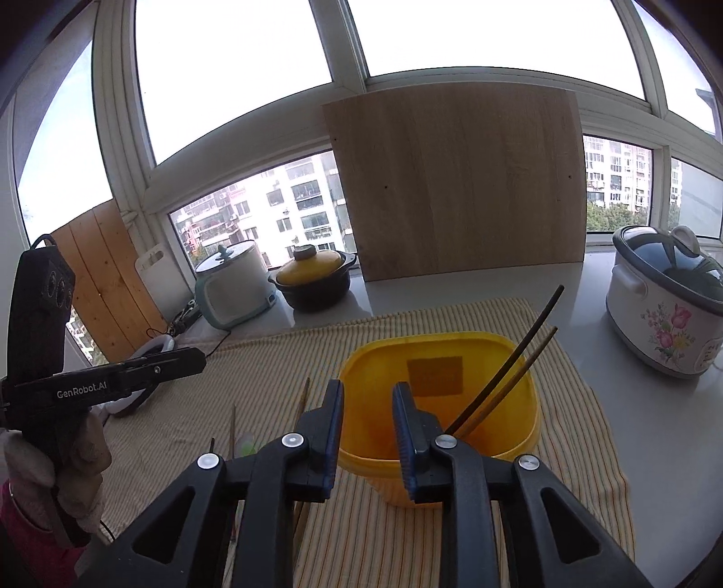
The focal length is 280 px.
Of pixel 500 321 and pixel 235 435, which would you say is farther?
pixel 500 321

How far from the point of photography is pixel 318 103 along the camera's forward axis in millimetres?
456

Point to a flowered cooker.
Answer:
(664, 311)

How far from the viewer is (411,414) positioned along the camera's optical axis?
94 millimetres

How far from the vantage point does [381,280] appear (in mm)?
627

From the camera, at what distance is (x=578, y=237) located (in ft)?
1.584

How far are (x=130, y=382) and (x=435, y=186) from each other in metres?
0.558

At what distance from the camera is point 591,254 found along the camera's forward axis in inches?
20.69

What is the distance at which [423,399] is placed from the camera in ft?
0.850

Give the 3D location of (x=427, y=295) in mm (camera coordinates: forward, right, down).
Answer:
(537, 126, -37)

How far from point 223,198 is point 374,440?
0.735 metres

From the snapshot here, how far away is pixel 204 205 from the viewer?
0.681 metres

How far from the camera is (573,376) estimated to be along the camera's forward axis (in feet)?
0.957

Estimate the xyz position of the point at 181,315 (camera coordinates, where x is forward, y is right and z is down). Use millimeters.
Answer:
(716, -555, 5)

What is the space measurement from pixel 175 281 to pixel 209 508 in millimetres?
913

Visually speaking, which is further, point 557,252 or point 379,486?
point 557,252

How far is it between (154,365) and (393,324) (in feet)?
1.254

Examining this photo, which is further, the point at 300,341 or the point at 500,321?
the point at 300,341
